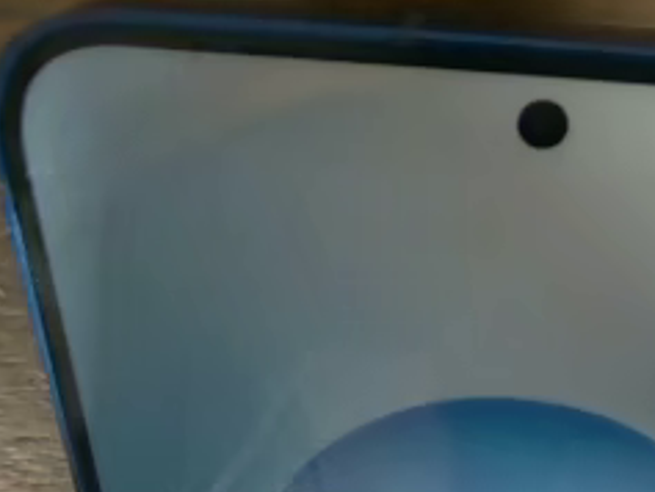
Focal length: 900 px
The 3D distance between the spot at (482, 222) and the spot at (567, 440) comes to 2.0 cm.
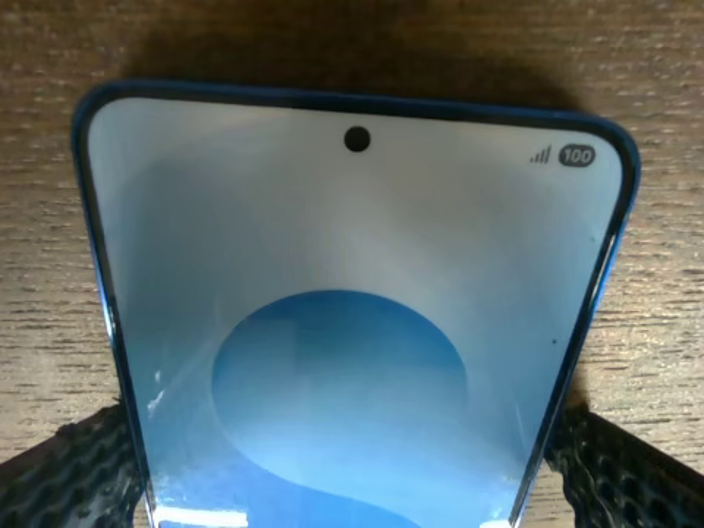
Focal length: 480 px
The 3D distance between the spot at (74, 310) and the spot at (632, 470) comes to 9.9 cm.
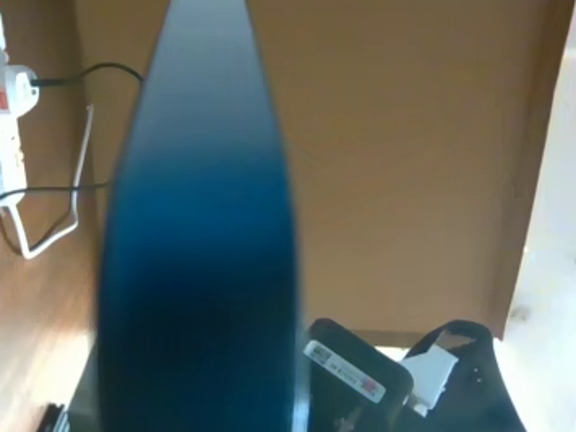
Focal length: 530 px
The 3D distance between the spot at (328, 423) and the spot at (15, 427) comes to 55.3 cm.
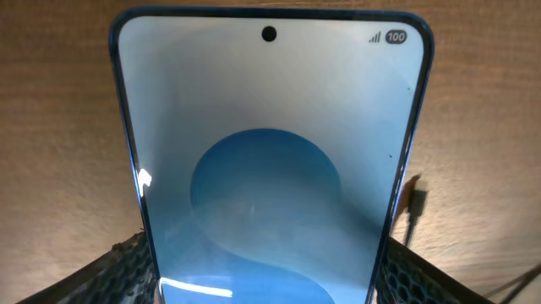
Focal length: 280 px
The 3D distance between the spot at (296, 23) and the spot at (286, 152) comes to 3.1 cm.
